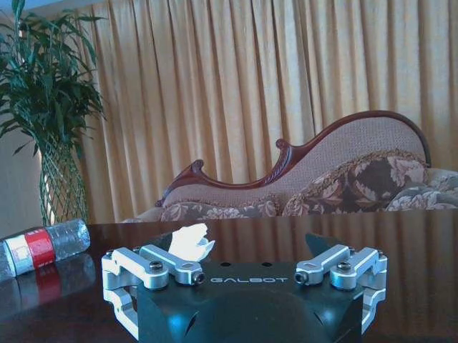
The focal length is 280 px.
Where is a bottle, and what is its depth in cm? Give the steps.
Pixel: (43, 246)
Endpoints: (35, 229), (46, 263)
Size in the image = sqrt((46 - 35)^2 + (263 - 229)^2) = 36 px
True size: about 6.0 cm
Distance = focal length * true size / size in the image = 280 * 6.0 / 36 = 46.7 cm
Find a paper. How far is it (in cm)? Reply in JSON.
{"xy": [189, 240], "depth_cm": 41.1}
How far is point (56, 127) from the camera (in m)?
1.900
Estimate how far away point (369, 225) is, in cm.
48.5
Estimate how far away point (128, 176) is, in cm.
258.9
